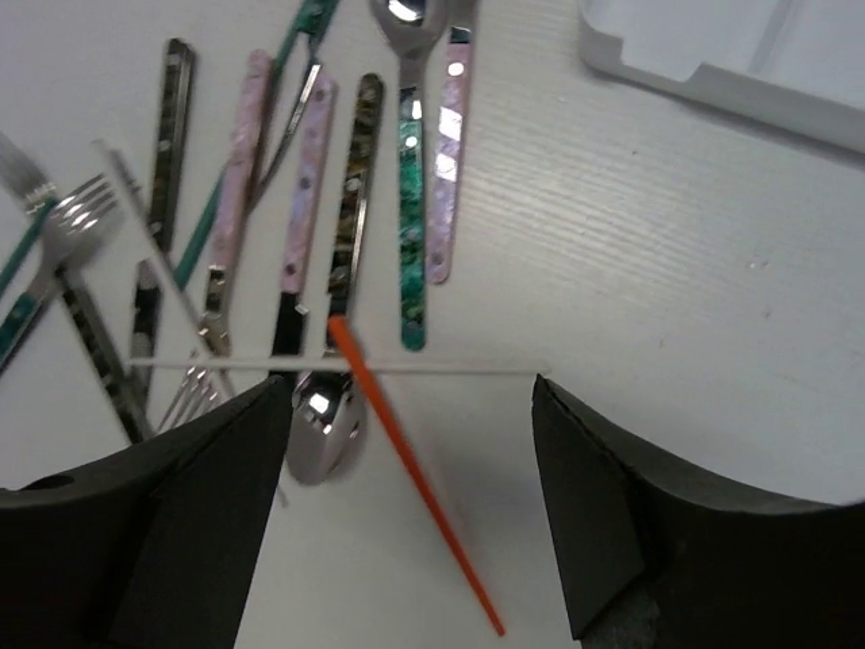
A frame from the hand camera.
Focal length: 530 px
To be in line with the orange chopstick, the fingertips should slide 1.6 in to the left.
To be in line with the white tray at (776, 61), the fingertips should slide 6.2 in to the right.
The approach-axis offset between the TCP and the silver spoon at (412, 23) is 7.9 in.
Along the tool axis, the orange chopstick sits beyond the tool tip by 3.4 in.
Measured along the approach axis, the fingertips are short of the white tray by 6.2 in.
